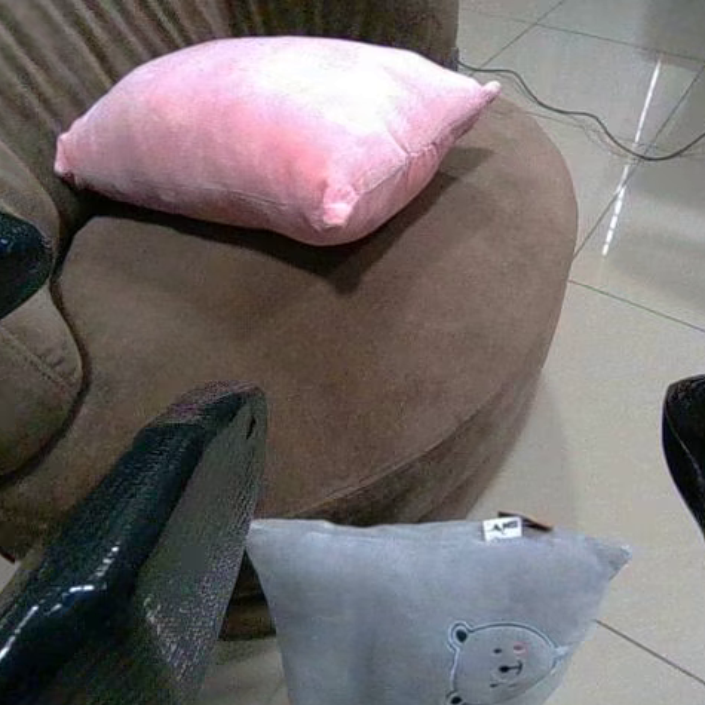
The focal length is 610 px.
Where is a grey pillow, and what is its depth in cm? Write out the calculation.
Position in the image: (399, 616)
Endpoints: (273, 615), (594, 615)
Span in the image = 594 - 273 = 321 px
Physical span: about 24.5 cm
Depth = focal length * physical span / span in the image = 610 * 24.5 / 321 = 46.6 cm
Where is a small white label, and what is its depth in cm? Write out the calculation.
Position in the image: (505, 527)
Endpoints: (484, 530), (521, 526)
Span in the image = sqrt((521 - 484)^2 + (530 - 526)^2) = 37 px
Physical span: about 2.9 cm
Depth = focal length * physical span / span in the image = 610 * 2.9 / 37 = 47.8 cm
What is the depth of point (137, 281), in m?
0.594
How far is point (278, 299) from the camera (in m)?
0.548
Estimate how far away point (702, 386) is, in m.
0.091
